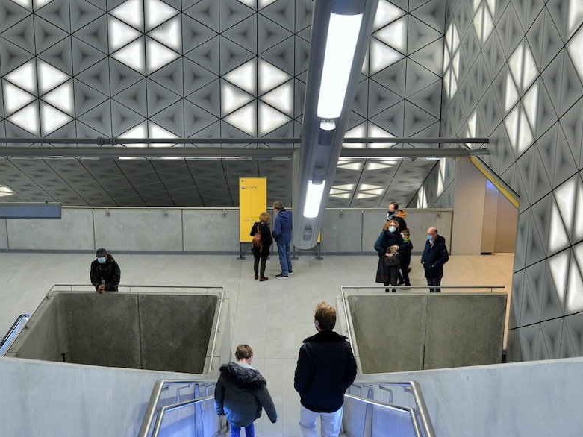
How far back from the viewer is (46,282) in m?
15.8

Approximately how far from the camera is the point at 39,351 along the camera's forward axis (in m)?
12.7

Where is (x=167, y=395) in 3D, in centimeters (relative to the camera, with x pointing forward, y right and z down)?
(795, -139, 197)

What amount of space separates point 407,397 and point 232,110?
13.8 metres

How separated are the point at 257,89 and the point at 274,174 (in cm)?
326

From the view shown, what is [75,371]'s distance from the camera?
4681mm

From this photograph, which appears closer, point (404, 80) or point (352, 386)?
point (352, 386)

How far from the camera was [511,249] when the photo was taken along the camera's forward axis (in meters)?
19.5

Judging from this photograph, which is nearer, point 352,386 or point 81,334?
point 352,386

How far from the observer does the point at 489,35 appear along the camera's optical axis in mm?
15003

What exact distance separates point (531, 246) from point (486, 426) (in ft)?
25.2

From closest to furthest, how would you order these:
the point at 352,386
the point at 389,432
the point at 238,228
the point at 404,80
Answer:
the point at 389,432
the point at 352,386
the point at 238,228
the point at 404,80

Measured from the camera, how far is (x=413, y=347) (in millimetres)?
14246

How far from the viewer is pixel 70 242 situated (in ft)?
56.5

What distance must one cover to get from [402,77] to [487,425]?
16123 mm

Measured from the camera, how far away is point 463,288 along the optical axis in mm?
13730

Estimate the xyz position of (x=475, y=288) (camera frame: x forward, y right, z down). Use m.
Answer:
(13.85, 3.59, 1.34)

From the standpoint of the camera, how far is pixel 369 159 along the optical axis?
809 inches

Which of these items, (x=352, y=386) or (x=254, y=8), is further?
(x=254, y=8)

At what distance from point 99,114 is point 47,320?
29.2 ft

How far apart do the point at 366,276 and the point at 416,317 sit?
92.7 inches

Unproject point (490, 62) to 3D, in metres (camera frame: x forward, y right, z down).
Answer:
(14.92, 4.32, -3.40)

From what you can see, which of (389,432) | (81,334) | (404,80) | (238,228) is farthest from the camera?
(404,80)
